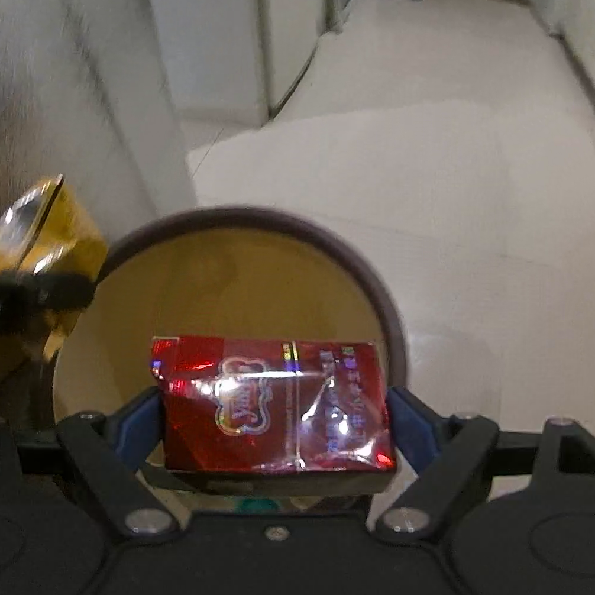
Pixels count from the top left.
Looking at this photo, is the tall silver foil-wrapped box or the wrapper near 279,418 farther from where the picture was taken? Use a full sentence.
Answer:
Looking at the tall silver foil-wrapped box and the wrapper near 279,418, the one further back is the tall silver foil-wrapped box.
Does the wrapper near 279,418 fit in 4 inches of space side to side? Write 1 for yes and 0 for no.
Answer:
1
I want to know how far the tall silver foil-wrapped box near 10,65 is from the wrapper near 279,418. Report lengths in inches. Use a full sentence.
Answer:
The Euclidean distance from the tall silver foil-wrapped box near 10,65 to the wrapper near 279,418 measures 13.1 inches.
